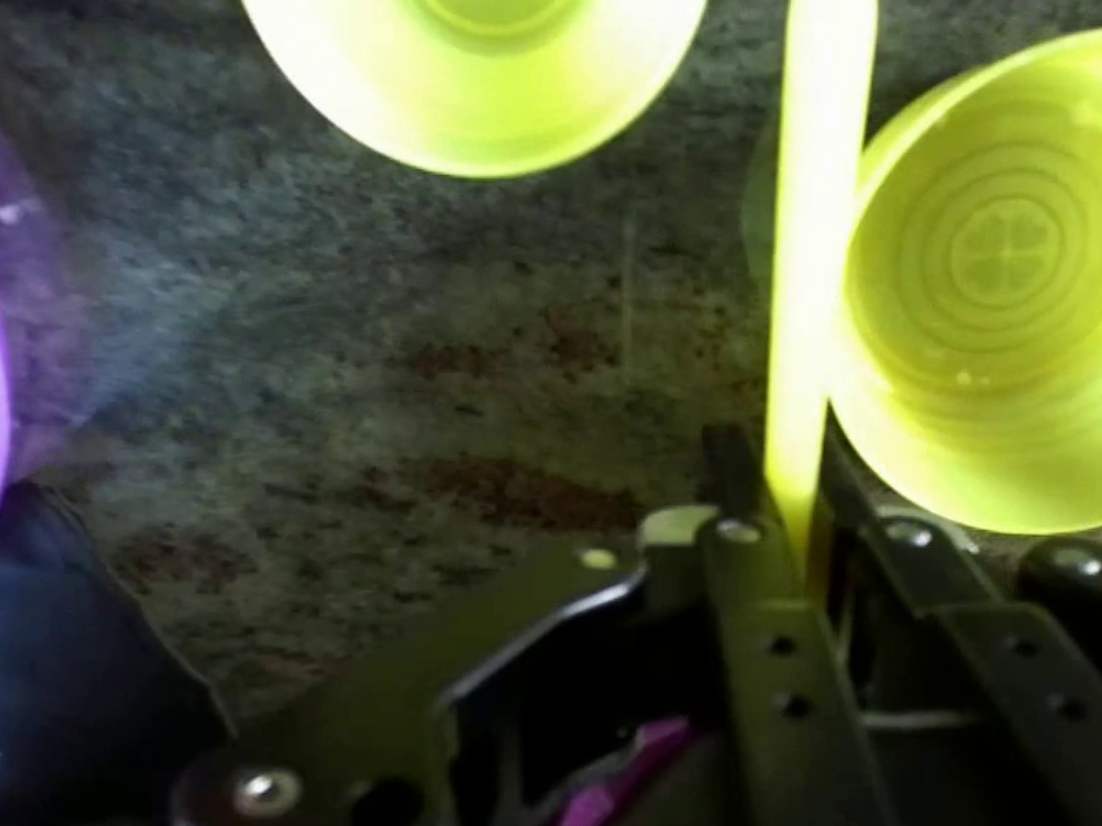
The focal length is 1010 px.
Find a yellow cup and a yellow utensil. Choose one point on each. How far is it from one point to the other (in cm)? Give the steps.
Yellow cup: at (475, 14), depth ≈ 24.0 cm
Yellow utensil: at (829, 28), depth ≈ 12.0 cm
Difference in the image plane ≈ 7.1 cm
Depth difference = 24.0 - 12.0 = 12.0 cm
Straight-line distance = sqrt(difference in the image plane^2 + depth difference^2) = sqrt(7.1^2 + 12.0^2) = 13.9 cm
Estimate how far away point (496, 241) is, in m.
0.264
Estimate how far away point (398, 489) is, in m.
0.294
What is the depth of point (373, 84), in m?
0.182
